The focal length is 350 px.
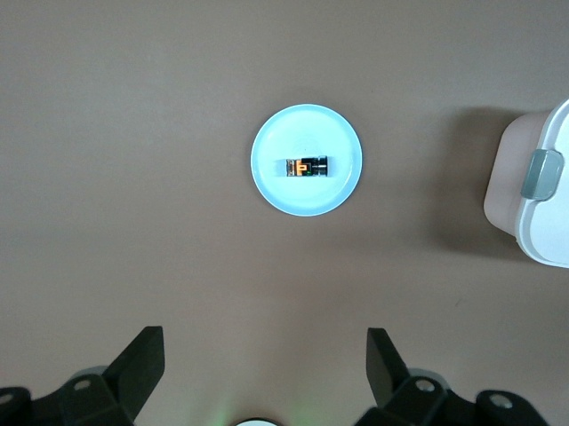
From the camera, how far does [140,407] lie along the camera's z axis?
129 mm

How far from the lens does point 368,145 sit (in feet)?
1.928

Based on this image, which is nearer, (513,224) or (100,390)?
(100,390)

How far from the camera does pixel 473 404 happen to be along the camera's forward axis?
104mm

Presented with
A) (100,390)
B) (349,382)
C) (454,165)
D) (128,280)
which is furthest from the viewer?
(349,382)

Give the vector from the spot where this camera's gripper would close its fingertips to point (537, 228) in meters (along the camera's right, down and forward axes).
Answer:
(0.345, -0.047, 0.292)

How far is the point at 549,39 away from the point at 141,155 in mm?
698

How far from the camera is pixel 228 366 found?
26.73 inches

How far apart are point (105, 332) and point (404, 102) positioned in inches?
27.31

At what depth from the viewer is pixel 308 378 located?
684 mm

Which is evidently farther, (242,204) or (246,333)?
(246,333)

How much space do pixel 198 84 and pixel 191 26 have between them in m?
0.090

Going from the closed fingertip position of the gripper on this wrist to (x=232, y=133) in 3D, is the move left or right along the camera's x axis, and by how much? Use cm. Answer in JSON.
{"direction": "left", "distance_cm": 8.3}

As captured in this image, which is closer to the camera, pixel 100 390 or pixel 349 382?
pixel 100 390

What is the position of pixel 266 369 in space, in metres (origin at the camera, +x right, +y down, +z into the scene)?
(-0.042, 0.303, 0.680)

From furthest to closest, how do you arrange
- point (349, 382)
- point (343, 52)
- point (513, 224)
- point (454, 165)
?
point (349, 382) > point (454, 165) > point (343, 52) > point (513, 224)

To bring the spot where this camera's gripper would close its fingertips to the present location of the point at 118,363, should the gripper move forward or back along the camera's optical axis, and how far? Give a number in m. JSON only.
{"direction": "back", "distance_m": 0.047}

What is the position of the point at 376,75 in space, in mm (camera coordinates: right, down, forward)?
(146, -232, 563)

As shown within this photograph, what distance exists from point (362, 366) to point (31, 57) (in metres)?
0.802

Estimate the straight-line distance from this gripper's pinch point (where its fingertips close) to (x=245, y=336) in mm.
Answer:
533

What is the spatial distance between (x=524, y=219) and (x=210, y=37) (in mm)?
539

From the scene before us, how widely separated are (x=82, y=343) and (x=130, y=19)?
596 millimetres

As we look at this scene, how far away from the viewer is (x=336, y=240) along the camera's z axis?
0.624 m

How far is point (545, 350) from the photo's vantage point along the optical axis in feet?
2.199

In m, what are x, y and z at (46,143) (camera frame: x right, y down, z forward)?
(-0.414, -0.127, 0.587)

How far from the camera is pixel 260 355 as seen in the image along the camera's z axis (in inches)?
26.50

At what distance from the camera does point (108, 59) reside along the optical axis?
0.559m
